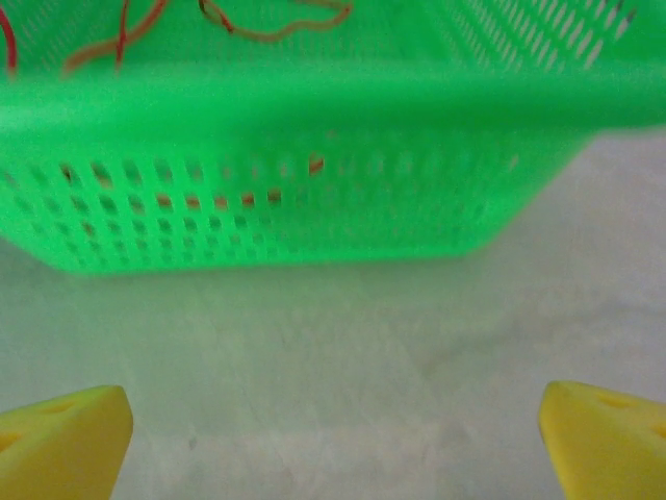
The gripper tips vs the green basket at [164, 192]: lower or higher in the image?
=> Lower.
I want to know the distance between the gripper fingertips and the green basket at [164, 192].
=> 66 millimetres.
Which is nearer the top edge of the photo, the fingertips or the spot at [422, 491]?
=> The fingertips.
